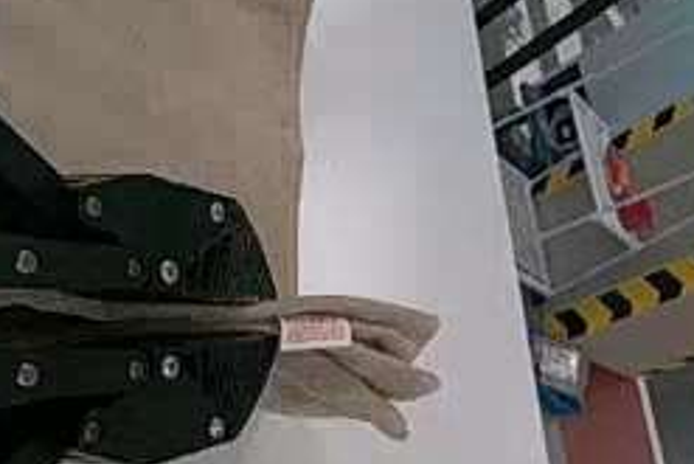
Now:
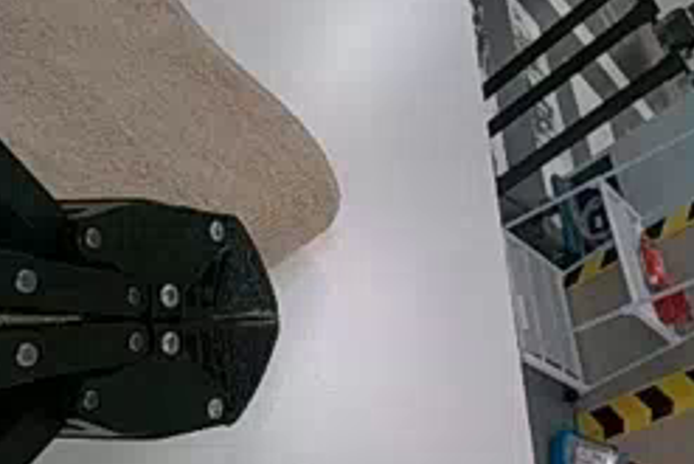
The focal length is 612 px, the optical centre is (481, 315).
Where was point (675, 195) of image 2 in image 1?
[639, 106]
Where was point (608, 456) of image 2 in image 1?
[572, 355]
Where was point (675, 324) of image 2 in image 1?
[636, 231]
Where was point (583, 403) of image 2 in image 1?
[548, 306]
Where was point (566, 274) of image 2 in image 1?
[533, 183]
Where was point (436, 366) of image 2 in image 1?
[453, 247]
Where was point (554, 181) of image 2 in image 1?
[523, 89]
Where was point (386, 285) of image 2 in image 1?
[413, 182]
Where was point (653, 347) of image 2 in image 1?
[615, 252]
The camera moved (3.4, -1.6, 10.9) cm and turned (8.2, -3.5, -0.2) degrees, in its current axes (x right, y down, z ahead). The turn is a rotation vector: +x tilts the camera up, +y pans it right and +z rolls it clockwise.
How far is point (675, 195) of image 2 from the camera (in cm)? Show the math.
In image 1: (639, 106)
Lens distortion: small
With the camera's turn undone = (639, 106) rotated by (-8.2, 3.5, 0.2) degrees = (673, 198)
Disparity in y = 198 − 195 = 3 px, too small to triangulate
Depth by eye ≈ 232.9 cm
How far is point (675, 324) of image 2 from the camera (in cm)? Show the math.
In image 1: (636, 231)
Lens distortion: small
With the camera's turn undone = (636, 231) rotated by (-8.2, 3.5, 0.2) degrees = (675, 319)
Disparity in y = 319 − 324 = -5 px, too small to triangulate
Depth by eye ≈ 196.6 cm
